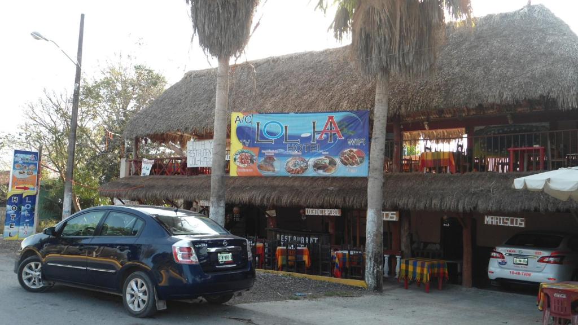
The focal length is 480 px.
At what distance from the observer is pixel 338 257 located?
1215 cm

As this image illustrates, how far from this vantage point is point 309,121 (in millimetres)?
13508

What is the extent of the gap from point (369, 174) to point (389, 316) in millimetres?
3821

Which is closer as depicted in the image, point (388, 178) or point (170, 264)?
point (170, 264)

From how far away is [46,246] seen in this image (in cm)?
803

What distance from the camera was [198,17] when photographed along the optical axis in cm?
1143

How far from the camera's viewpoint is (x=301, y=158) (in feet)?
44.8

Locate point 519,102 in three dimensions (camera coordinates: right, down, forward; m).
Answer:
(5.35, -1.39, 11.20)

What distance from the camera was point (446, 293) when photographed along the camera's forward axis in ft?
37.5

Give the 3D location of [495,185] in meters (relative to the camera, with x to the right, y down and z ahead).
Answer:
(4.61, 0.51, 10.76)

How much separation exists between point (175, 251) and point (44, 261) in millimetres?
2943

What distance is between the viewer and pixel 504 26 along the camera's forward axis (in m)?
13.6

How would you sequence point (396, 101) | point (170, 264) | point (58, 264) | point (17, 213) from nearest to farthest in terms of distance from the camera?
point (170, 264)
point (58, 264)
point (396, 101)
point (17, 213)

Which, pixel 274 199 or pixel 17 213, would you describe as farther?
pixel 17 213

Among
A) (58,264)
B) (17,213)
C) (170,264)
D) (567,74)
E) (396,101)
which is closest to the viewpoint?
(170,264)

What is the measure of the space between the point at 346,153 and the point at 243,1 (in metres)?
4.68

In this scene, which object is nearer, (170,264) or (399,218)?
(170,264)

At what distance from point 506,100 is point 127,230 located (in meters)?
8.73

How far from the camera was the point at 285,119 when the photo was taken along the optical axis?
13867 mm

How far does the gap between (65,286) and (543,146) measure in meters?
11.0

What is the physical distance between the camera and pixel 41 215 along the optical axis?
92.4 feet

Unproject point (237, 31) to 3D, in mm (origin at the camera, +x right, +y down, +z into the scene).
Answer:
(-1211, -3077, 11320)

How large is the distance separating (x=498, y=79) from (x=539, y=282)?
4732 millimetres
